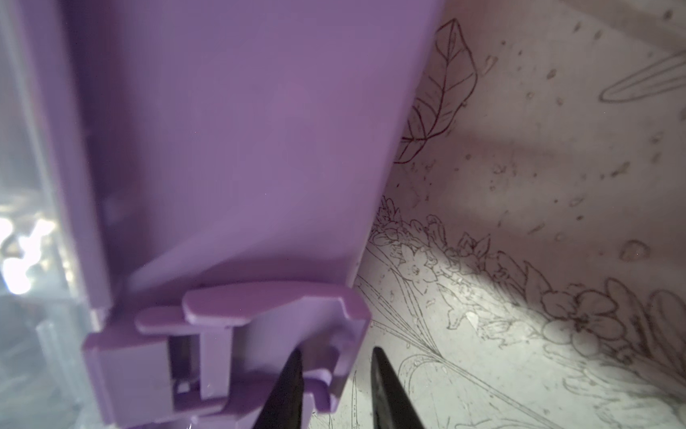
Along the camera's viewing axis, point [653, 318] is 0.080 m out.
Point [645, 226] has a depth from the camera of 0.079 m.
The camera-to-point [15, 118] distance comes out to 0.040 m.
